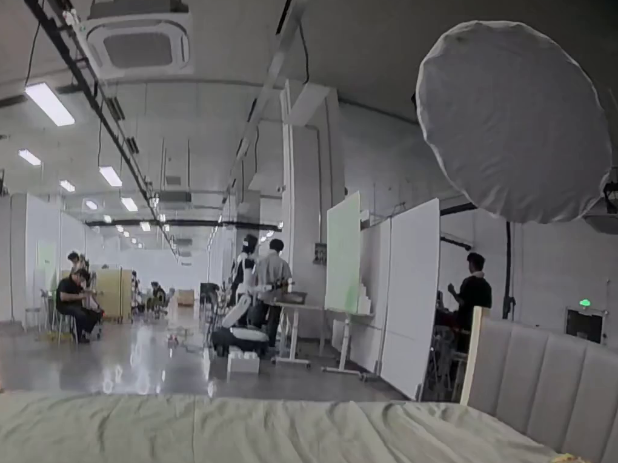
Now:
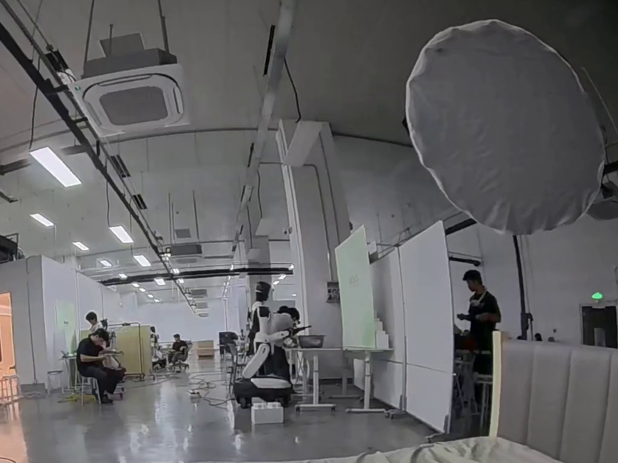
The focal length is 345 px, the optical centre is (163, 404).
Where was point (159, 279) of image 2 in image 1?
[144, 225]
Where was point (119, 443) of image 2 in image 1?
[93, 382]
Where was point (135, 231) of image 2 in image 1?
[125, 174]
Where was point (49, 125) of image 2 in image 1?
[47, 63]
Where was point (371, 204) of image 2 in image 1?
[369, 174]
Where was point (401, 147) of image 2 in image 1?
[407, 123]
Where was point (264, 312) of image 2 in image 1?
[249, 264]
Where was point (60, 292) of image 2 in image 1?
[43, 231]
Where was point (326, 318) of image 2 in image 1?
[310, 277]
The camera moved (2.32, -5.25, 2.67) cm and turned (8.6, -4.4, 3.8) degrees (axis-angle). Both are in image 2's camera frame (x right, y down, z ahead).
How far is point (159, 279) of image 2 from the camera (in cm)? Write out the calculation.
Match in image 1: (144, 225)
Lens distortion: too large to triangulate
Estimated depth ~ 739.0 cm
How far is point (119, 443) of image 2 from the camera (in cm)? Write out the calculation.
Match in image 1: (93, 382)
Lens distortion: small
With the camera's turn undone = (93, 382) rotated by (-8.6, 4.4, -3.8) degrees = (121, 438)
Disparity in y = 438 - 443 = -5 px, too small to triangulate
Estimated depth ~ 323.7 cm
